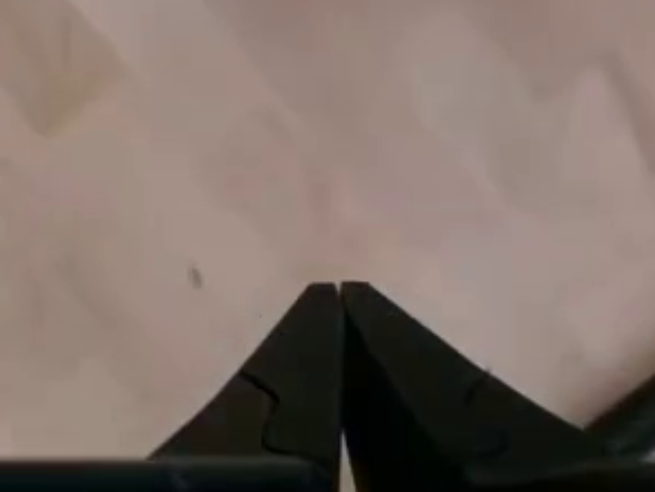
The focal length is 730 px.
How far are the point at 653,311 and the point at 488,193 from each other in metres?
0.113

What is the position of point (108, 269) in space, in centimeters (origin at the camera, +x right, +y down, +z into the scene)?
(-10.4, 1.1, 33.6)

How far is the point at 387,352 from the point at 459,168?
0.282m

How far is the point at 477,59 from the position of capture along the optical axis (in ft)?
1.122

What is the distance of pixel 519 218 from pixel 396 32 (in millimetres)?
110

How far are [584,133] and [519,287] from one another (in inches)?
3.24

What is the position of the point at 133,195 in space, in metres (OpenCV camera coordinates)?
(-0.090, -0.023, 0.330)

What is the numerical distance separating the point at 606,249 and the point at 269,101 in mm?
187

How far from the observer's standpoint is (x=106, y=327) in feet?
1.128

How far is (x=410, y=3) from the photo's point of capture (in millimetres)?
329

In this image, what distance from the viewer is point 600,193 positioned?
0.371 metres

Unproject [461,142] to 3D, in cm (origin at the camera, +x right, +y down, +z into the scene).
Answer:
(6.3, -5.0, 35.2)

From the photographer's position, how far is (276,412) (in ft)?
0.220

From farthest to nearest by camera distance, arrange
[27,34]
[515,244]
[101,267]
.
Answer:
[515,244]
[101,267]
[27,34]

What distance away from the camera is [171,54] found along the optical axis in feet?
1.036

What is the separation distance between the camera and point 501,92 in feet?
1.143

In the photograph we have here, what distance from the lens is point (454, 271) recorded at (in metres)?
0.369

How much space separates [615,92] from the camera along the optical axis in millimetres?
358

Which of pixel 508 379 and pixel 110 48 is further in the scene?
pixel 508 379

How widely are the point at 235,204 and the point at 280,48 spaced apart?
75mm

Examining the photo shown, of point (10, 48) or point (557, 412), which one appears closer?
point (10, 48)

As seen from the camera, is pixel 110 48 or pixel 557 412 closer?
pixel 110 48

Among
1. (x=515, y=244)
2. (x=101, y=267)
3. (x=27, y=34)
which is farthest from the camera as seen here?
(x=515, y=244)
